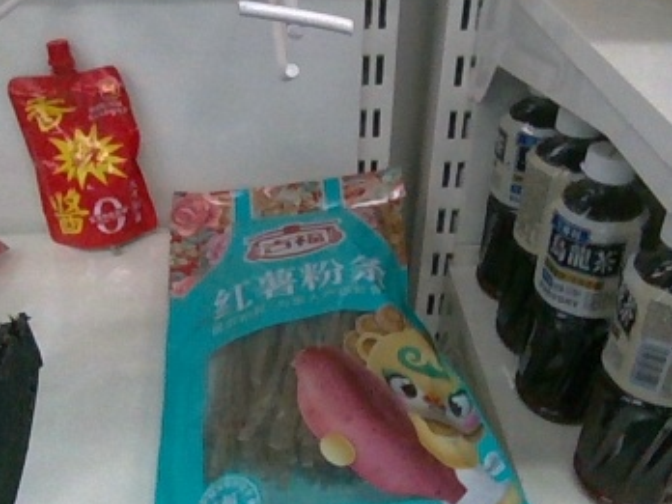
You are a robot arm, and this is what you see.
Input: Teleop check — nudging the hand 100 mm forward, would it still be short of the teal noodle packet near (338,483)? (yes/no)
Output: Yes.
